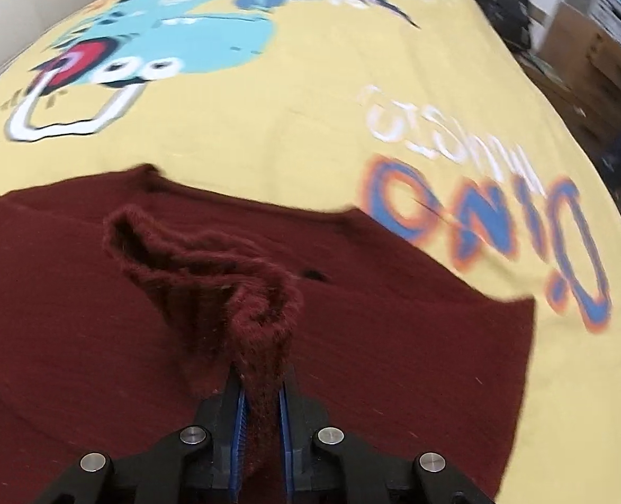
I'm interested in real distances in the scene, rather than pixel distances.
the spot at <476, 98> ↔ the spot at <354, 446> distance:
0.579m
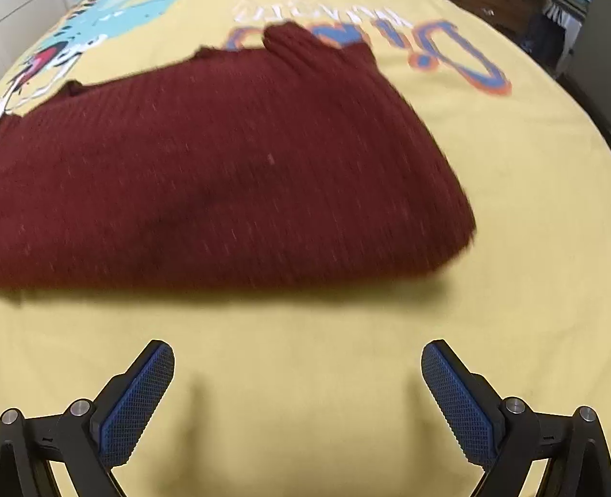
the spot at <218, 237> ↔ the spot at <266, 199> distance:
0.032m
